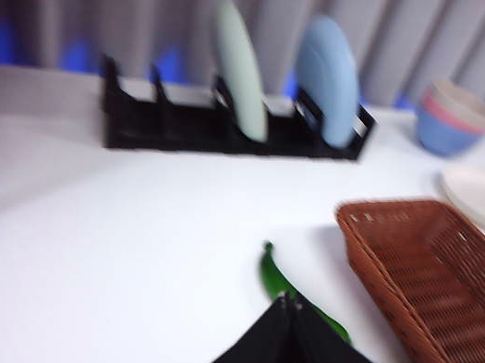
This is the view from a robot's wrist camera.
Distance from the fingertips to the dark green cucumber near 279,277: 11.6 inches.
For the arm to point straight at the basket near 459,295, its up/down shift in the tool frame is 7.2 inches down.
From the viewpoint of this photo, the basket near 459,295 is 19.6 inches away.
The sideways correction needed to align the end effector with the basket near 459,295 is 7.9 inches to the right.
